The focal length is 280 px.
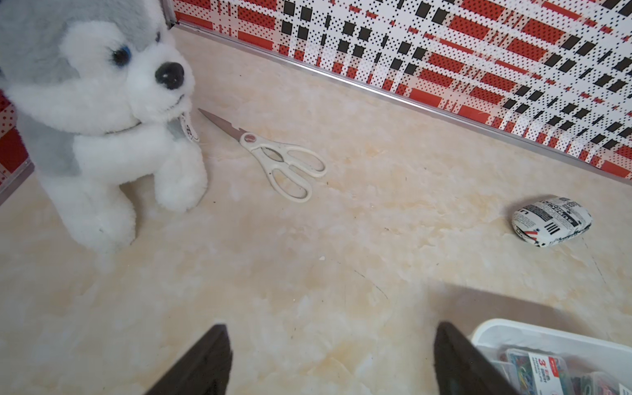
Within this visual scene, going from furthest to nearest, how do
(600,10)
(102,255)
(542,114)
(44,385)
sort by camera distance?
(542,114) → (600,10) → (102,255) → (44,385)

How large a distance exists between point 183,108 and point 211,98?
211mm

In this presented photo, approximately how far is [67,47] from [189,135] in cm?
12.3

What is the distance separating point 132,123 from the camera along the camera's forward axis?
21.1 cm

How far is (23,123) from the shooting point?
213mm

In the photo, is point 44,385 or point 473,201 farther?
point 473,201

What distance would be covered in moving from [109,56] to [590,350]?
1.650 feet

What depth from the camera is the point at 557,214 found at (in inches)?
16.17

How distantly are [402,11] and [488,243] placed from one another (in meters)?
0.38

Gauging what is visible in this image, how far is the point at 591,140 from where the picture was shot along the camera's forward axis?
0.57 metres

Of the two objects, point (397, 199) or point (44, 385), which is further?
point (397, 199)

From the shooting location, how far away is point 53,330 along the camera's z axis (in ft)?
0.83

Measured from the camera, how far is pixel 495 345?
1.014 feet

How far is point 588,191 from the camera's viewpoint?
514mm

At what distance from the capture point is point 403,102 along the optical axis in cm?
53.3

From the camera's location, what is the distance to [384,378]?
28.6cm

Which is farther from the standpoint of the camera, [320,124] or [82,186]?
[320,124]

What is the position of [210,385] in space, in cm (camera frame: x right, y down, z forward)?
(-3.1, 5.2, 8.7)

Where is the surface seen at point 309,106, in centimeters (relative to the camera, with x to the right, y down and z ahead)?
(-0.9, -14.1, 45.3)

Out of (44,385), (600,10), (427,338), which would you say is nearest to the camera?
(44,385)

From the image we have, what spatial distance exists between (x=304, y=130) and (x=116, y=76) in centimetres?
27.0

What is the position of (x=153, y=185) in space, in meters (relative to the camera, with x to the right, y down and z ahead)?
(-0.185, -0.014, 0.329)

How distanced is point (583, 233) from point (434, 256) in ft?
1.01
